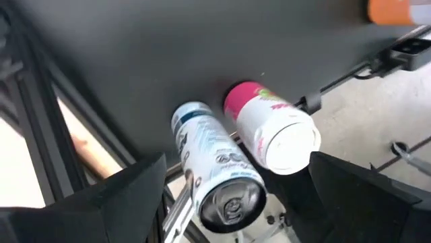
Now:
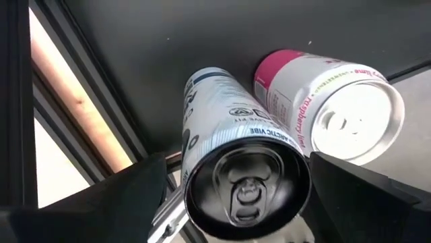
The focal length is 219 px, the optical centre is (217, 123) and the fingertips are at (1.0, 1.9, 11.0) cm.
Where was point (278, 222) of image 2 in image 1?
[251, 219]
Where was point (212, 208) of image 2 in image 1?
[213, 217]
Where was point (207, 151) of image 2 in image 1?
[209, 190]
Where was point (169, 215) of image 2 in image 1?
[175, 220]
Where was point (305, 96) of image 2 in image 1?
[260, 135]
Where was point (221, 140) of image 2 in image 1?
[216, 182]
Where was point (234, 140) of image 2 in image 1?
[222, 182]
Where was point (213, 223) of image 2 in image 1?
[215, 225]
